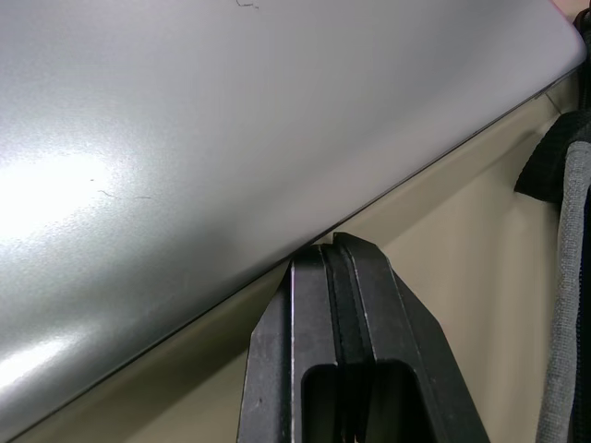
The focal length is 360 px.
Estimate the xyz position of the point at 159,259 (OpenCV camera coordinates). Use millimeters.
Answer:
(-28, 9, 74)

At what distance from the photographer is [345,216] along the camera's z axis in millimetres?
91

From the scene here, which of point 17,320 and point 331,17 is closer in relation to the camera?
point 17,320

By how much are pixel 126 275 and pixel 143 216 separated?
1.3 centimetres

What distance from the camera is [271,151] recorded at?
0.088 meters

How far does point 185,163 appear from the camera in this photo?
0.267 ft

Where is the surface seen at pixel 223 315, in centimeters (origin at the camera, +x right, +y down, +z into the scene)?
(-1.7, 2.2, 8.4)

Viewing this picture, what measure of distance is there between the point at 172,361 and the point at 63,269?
29mm

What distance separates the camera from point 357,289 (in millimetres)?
68

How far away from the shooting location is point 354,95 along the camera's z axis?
10.0 centimetres

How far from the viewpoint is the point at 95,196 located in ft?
0.246

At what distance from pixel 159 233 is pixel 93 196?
16mm

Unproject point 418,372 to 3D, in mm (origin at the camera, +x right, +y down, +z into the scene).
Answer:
(19, 24, 56)

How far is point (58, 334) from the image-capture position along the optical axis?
0.067 metres

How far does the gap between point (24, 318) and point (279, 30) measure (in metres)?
0.089

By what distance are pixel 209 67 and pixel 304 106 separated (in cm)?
2.5

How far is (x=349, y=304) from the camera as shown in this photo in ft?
0.220

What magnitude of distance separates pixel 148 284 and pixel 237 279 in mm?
18

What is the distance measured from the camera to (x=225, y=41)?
0.304ft

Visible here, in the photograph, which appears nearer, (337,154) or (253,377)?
(253,377)
